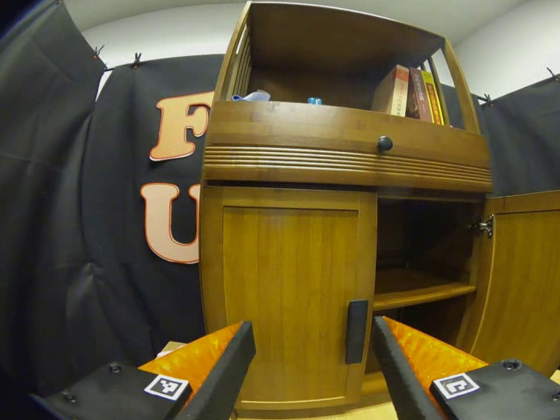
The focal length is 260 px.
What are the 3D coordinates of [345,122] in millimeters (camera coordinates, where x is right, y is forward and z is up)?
(107, 394, 168)

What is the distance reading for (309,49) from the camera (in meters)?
0.674

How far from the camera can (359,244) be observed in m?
0.393

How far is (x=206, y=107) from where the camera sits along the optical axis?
0.923 m

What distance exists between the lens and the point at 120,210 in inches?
33.91

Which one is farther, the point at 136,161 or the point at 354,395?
the point at 136,161

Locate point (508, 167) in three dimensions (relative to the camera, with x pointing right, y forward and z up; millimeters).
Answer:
(1252, 949, 272)

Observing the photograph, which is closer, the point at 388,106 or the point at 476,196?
the point at 476,196

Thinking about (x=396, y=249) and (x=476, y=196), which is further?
(x=396, y=249)

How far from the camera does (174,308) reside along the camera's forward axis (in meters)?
0.877

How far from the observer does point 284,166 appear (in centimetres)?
38.3

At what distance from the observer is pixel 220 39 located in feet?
3.713

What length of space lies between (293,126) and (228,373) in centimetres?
38.3

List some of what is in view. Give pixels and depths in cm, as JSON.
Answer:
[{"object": "round knob", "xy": [384, 144], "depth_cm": 37.8}, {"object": "dark vertical handle", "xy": [357, 332], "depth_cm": 34.3}, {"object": "wooden shoe cabinet", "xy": [345, 149], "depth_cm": 39.1}, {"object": "inner shelf", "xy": [419, 287], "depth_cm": 50.8}]

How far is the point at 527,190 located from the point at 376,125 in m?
1.212

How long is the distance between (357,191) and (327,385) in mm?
425

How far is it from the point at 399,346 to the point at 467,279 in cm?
52.6

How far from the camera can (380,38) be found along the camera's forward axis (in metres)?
0.570
